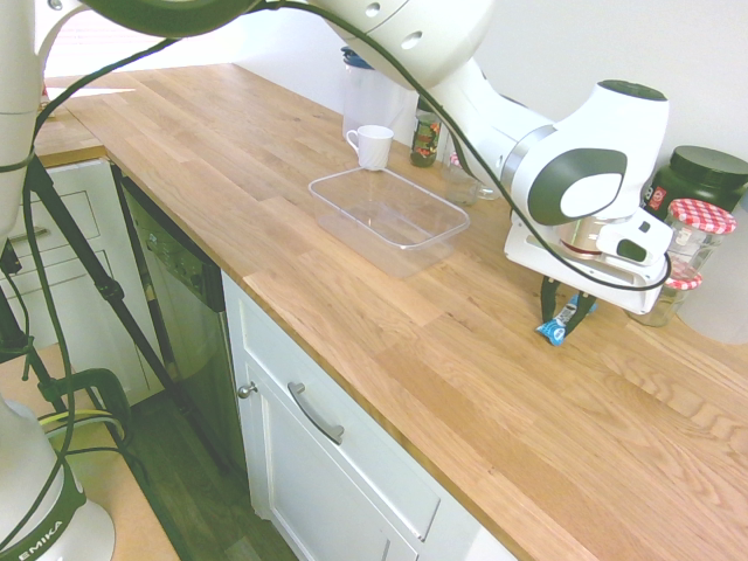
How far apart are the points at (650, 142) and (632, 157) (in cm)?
2.0
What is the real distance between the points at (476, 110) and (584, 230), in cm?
18.5
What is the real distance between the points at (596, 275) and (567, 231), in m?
0.076
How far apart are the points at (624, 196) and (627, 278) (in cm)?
10.9
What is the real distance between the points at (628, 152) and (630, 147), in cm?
0.6
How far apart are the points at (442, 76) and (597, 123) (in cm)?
19.3
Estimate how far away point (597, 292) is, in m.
0.579
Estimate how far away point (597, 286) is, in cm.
57.5
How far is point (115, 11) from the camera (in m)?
0.189
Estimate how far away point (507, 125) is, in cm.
47.9
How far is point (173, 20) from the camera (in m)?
0.194
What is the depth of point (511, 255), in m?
0.645
